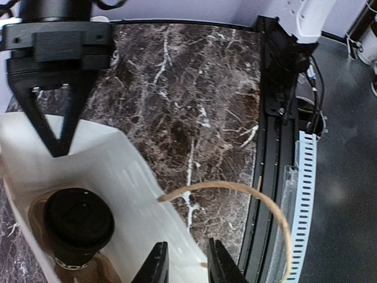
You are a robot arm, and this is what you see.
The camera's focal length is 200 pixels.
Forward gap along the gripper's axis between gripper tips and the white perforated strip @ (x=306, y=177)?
21.2 cm
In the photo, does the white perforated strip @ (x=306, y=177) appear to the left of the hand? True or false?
false
